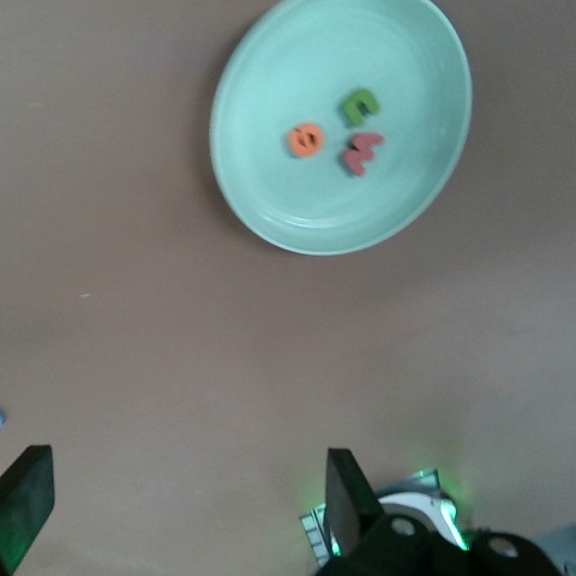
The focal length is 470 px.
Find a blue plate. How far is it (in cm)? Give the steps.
Pixel: (311, 53)
Edges: (210, 127), (467, 127)
Apparent size = 467 - 210 = 257 px
Physical size: about 20.1 cm
Distance = focal length * physical size / apparent size = 470 * 20.1 / 257 = 36.8 cm
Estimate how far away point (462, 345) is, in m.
0.505
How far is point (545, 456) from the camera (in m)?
0.630
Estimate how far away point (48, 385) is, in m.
0.457
